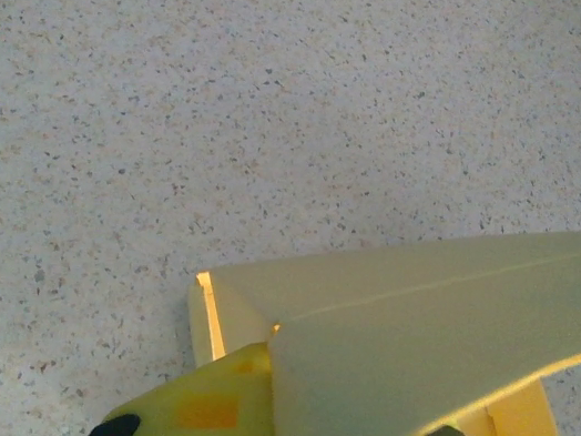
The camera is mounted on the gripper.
i need the depth for the point at (313, 367)
Answer in a sentence. Answer: By my estimate, the point at (313, 367) is 7.1 centimeters from the camera.
Could you tell me how far apart the point at (454, 323) and the point at (574, 6) really are? Answer in a sentence. Answer: The straight-line distance between the point at (454, 323) and the point at (574, 6) is 44.6 centimeters.
What's the distance to the point at (369, 180) from the camera position? Answer in a sentence. Answer: The point at (369, 180) is at a depth of 26.3 centimeters.
How far is the point at (369, 180) from the point at (313, 367)? Answer in a sentence. Answer: The point at (313, 367) lies at a distance from the point at (369, 180) of about 20.2 centimeters.
If I'm looking through this camera, how far away is the point at (79, 395)? Answer in a sentence. Answer: From the viewpoint of this photo, the point at (79, 395) is 18.0 centimeters away.
